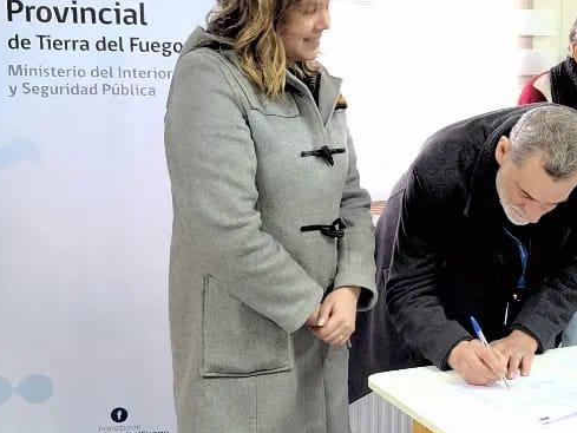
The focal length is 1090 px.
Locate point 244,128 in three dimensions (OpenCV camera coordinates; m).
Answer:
(-0.08, -0.17, 2.11)

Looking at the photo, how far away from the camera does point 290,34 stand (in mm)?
2176

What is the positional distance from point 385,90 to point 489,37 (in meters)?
0.41

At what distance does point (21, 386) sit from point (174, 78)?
1048mm

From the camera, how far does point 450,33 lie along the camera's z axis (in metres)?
3.52

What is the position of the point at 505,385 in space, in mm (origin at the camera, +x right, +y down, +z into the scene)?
(414, 325, 2057)

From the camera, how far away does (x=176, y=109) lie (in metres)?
2.15

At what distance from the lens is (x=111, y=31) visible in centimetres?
274

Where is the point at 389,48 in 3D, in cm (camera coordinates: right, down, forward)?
(32, -53, 347)

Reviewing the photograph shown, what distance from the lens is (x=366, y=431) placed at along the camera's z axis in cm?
346

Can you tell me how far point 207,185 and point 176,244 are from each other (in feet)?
0.69

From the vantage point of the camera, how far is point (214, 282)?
85.5 inches

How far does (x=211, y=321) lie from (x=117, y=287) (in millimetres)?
695

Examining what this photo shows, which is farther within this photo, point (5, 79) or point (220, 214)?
point (5, 79)

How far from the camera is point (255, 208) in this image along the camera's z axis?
85.8 inches

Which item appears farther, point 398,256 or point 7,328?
point 7,328

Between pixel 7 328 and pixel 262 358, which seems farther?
pixel 7 328

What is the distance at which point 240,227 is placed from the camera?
209 centimetres

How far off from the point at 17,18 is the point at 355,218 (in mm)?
966

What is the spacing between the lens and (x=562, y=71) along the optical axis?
333cm

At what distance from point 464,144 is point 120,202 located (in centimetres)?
93
